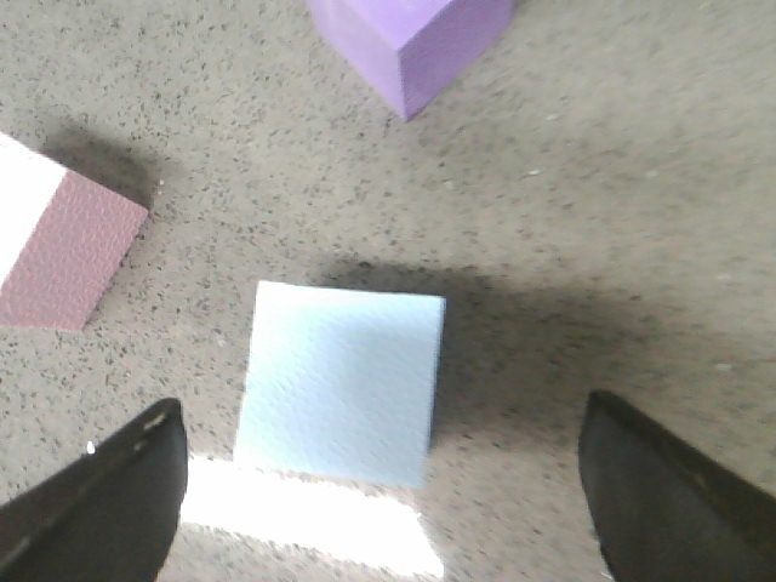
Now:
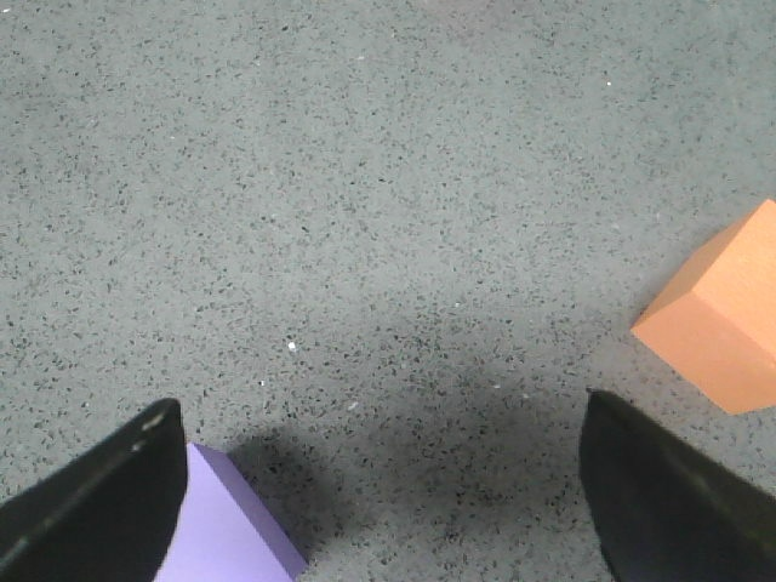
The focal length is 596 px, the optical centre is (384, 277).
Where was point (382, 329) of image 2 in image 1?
out of view
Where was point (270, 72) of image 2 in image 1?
out of view
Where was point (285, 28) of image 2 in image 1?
out of view
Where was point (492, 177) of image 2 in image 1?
out of view
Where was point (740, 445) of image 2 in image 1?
out of view
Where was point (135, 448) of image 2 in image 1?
on the gripper
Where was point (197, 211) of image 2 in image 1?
out of view
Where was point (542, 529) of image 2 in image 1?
out of view
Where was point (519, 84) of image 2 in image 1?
out of view
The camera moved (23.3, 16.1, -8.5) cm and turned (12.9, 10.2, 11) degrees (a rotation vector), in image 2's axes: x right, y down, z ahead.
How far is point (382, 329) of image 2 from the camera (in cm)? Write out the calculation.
Match in image 1: out of view, so can't triangulate
Depth ≈ 29.2 cm
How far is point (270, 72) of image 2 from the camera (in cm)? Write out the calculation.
Match in image 1: out of view, so can't triangulate
Depth ≈ 34.2 cm
